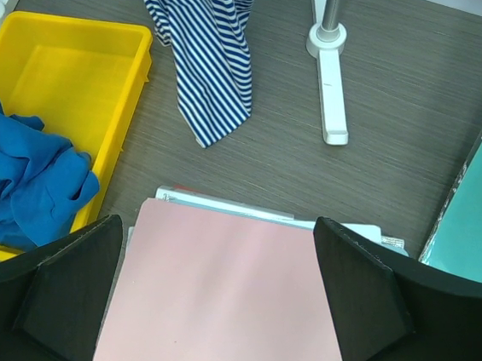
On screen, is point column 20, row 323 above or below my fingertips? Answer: below
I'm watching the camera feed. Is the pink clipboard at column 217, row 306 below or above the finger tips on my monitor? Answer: below
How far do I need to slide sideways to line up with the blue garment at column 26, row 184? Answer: left by 254 mm
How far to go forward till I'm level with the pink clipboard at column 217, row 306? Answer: 63 mm
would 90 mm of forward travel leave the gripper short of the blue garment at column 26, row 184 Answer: yes
